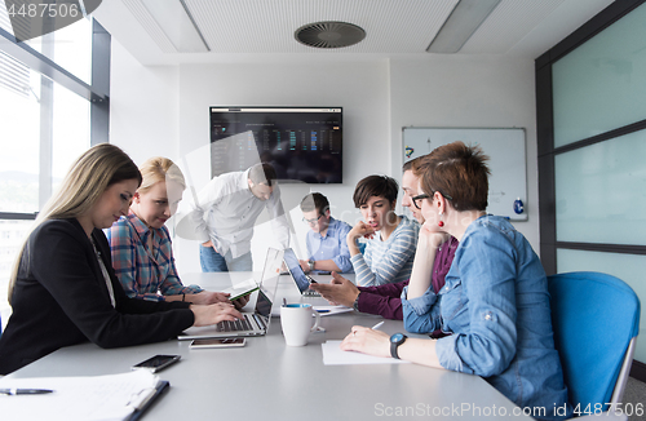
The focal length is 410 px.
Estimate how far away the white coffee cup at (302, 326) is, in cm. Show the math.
Opposite edges: (300, 303), (300, 346)
Real span ≈ 10.8 cm
Span in pixels = 346 - 303 = 43 px
Depth = focal length × real span / span in pixels = 410 × 10.8 / 43 = 103.0 cm
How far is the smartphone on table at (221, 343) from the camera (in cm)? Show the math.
Opposite edges: (190, 344), (246, 342)
Real span ≈ 14.3 cm
Span in pixels = √((246 - 190)² + (344 - 342)²) = 56 px
Depth = focal length × real span / span in pixels = 410 × 14.3 / 56 = 104.7 cm
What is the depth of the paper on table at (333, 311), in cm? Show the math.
Opposite edges: (313, 310), (352, 308)
Real span ≈ 14.0 cm
Span in pixels = √((352 - 313)² + (310 - 308)²) = 39 px
Depth = focal length × real span / span in pixels = 410 × 14.0 / 39 = 147.2 cm
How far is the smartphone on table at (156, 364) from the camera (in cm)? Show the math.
Opposite edges: (132, 369), (180, 357)
Real span ≈ 10.9 cm
Span in pixels = √((180 - 132)² + (369 - 357)²) = 49 px
Depth = focal length × real span / span in pixels = 410 × 10.9 / 49 = 91.2 cm
